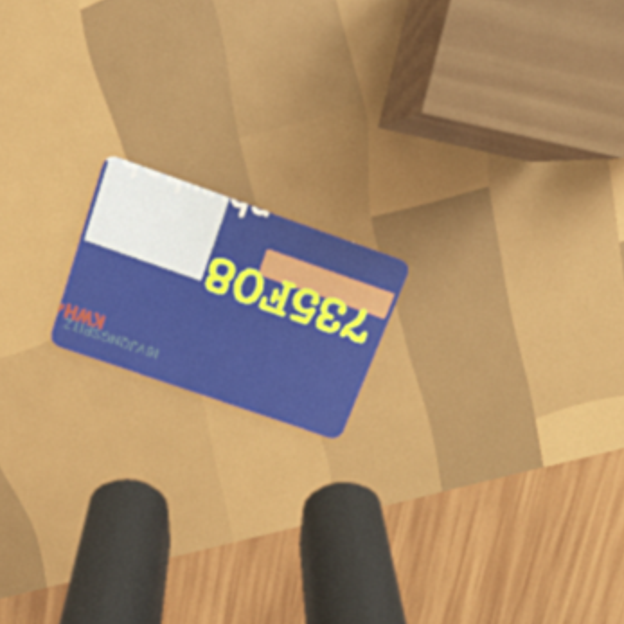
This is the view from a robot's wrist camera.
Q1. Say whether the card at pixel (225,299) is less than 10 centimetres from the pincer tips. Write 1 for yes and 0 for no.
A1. 1

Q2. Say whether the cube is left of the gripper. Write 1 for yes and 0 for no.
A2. 0

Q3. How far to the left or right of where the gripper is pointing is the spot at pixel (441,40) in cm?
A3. right: 3.9

